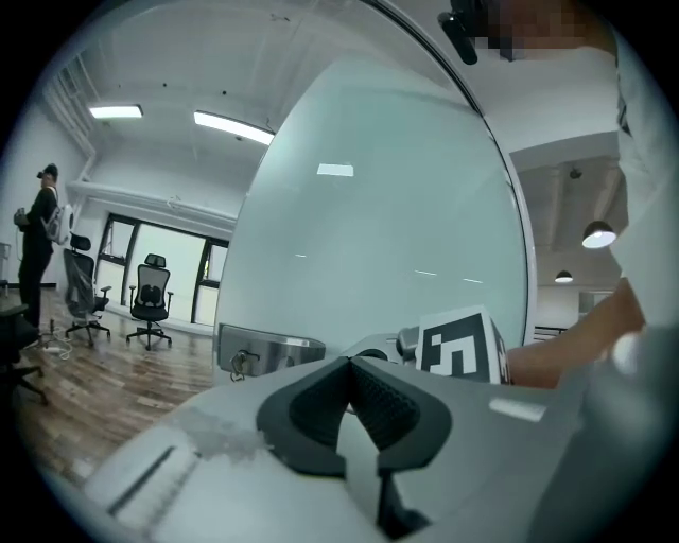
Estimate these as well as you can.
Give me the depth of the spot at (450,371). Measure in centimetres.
8.5
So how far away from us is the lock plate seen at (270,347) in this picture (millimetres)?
238
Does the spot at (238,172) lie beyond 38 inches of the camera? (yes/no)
Yes
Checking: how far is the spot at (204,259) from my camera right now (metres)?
2.422
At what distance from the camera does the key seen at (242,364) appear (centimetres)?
22.4
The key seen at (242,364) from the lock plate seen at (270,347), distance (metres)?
0.060
